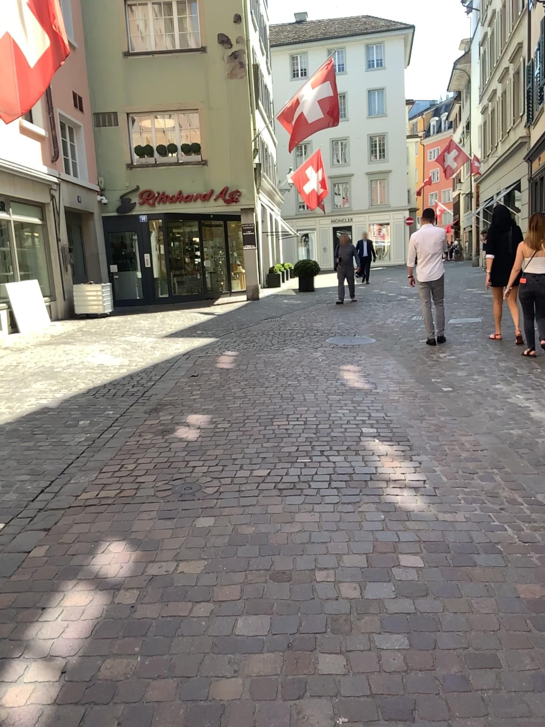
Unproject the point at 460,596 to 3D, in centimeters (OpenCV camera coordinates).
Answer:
(71, 89, 231)

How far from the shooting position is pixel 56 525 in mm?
3158

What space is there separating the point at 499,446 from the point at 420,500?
111cm

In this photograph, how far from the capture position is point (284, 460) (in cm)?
388

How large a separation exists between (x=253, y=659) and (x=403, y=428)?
268 cm

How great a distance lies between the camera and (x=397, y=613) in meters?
2.22

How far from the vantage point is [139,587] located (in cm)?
249

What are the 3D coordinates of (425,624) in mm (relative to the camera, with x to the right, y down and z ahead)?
(537, 929, 2146)

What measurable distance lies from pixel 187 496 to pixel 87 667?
4.62 ft

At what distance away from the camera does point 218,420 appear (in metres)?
4.87

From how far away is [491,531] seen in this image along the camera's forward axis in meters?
2.83

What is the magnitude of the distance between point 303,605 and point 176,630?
0.48m

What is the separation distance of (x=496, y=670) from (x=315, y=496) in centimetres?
147

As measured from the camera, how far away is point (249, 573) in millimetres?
2539

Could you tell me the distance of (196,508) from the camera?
323cm

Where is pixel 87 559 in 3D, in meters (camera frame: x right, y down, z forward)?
(-0.84, 0.90, 2.76)

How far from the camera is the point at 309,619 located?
2207 mm
